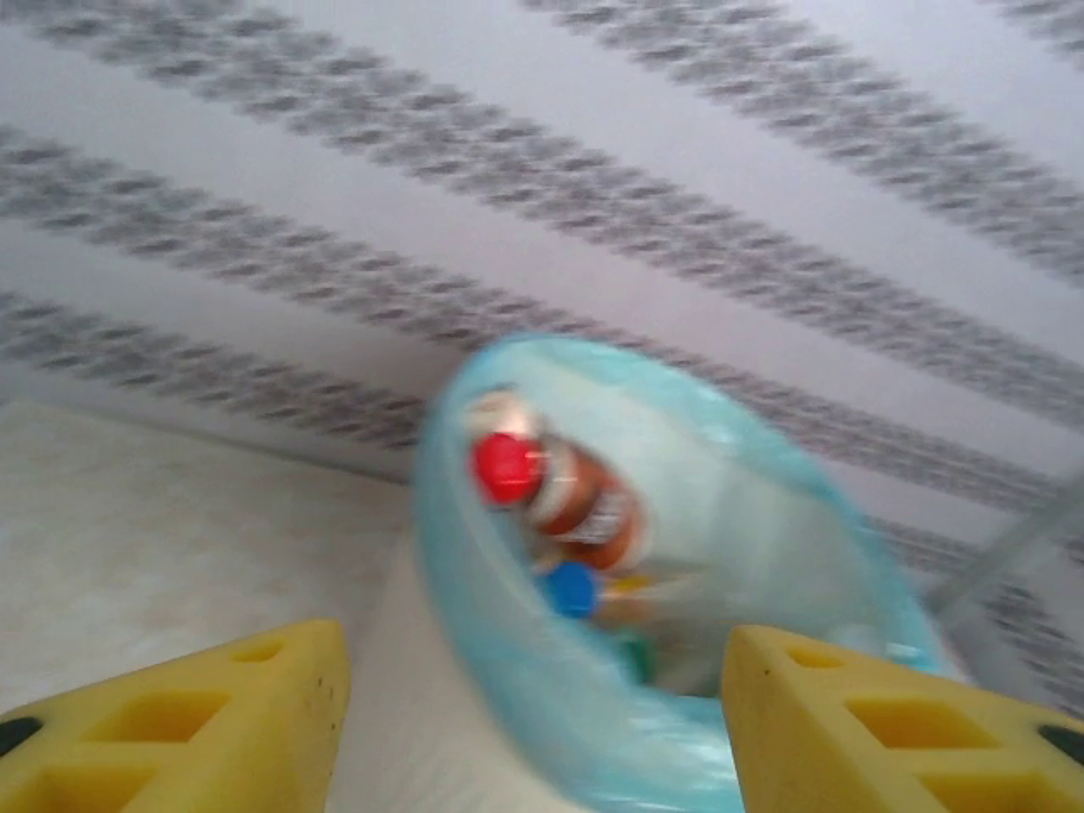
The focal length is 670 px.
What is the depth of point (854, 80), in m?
0.50
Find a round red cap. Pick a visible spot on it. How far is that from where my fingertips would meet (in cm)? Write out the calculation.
Where the fingertips would meet: at (536, 655), depth ≈ 9.4 cm
Round red cap: at (505, 458), depth ≈ 29.8 cm
Forward = object depth - fingertip depth = 29.8 - 9.4 = 20.4 cm
Right of the fingertips ≈ -1.2 cm
Down from the fingertips ≈ -1.4 cm
Distance = sqrt(forward^2 + right^2 + down^2) = sqrt(20.4^2 + (-1.2)^2 + (-1.4)^2) = 20.5 cm
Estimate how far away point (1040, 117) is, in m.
0.53
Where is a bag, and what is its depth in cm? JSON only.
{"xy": [747, 508], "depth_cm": 44.5}
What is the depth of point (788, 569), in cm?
41.3
